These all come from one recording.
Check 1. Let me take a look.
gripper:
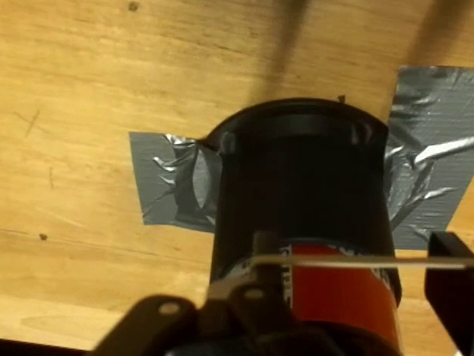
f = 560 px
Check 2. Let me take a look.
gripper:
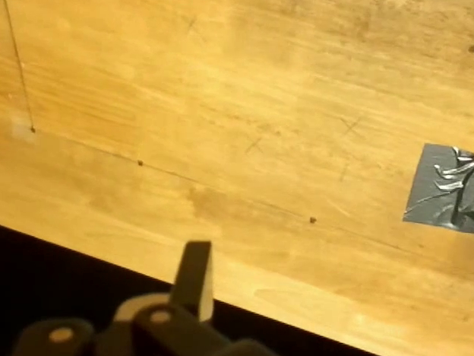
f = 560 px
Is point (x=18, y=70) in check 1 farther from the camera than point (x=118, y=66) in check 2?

no

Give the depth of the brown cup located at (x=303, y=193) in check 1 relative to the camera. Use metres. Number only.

0.226

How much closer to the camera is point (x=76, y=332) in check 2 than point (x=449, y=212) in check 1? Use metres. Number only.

0.184

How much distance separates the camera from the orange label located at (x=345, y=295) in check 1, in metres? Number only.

0.195

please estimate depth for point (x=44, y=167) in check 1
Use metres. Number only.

0.291

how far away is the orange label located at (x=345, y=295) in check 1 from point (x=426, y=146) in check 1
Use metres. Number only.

0.099

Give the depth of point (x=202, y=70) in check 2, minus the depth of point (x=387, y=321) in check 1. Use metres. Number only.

0.154

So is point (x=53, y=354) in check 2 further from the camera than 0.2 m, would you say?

no

